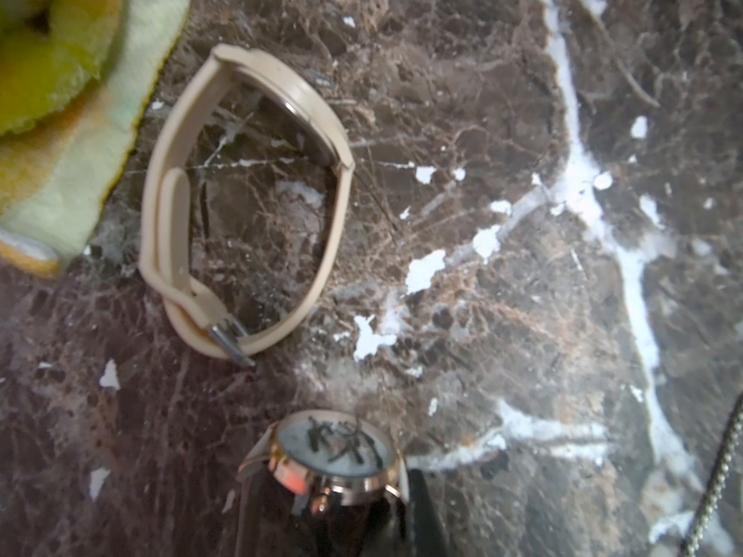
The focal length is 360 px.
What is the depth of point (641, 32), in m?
0.113
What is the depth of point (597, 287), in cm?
10.4
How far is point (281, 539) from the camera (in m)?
0.100
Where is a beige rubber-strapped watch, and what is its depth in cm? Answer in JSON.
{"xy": [205, 323], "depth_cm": 8.6}
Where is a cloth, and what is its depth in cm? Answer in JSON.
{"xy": [20, 188], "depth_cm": 10.9}
